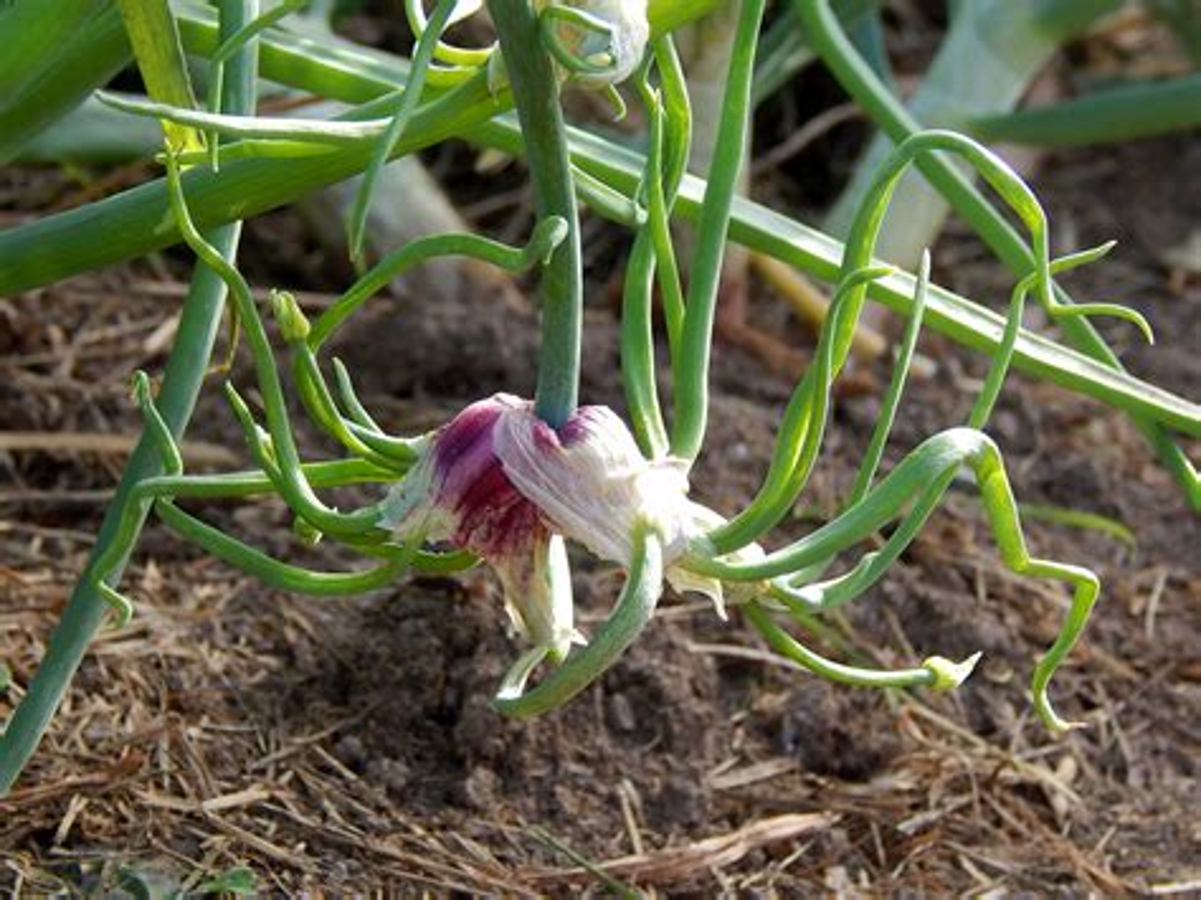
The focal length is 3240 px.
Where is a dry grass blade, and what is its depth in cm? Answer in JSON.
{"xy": [698, 853], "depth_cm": 78.5}
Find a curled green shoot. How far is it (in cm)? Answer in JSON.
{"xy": [847, 320], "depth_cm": 64.8}
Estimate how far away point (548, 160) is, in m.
0.622
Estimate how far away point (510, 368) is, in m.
0.984
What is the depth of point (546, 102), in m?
0.615
